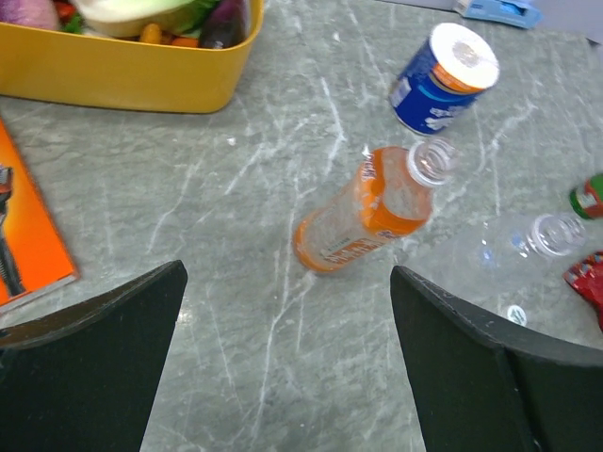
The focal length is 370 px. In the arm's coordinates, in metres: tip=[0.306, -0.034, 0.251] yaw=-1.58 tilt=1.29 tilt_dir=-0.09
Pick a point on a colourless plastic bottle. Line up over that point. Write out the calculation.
Colourless plastic bottle: pixel (383, 204)
Where the gripper would land: (223, 336)
Gap right in the picture ≈ 0.082 m
Gap up in the picture ≈ 0.072 m
Picture right, in the arm's axes = (cos(yaw), sin(yaw)) = (cos(-1.58), sin(-1.58)) = (-0.009, -1.000)
Picture up, in the arm's axes = (-sin(yaw), cos(yaw)) = (1.000, -0.009)
Move = gap right × picture right + gap up × picture up = 0.082 × (-0.009, -1.000) + 0.072 × (1.000, -0.009) = (0.071, -0.083) m
Goal = tip + move = (0.306, -0.034) + (0.071, -0.083) = (0.377, -0.117) m
Distance to move = √(0.071² + (-0.083)²) = 0.109 m
Already lined up (within 0.02 m)? 0.109 ≥ 0.02, so no
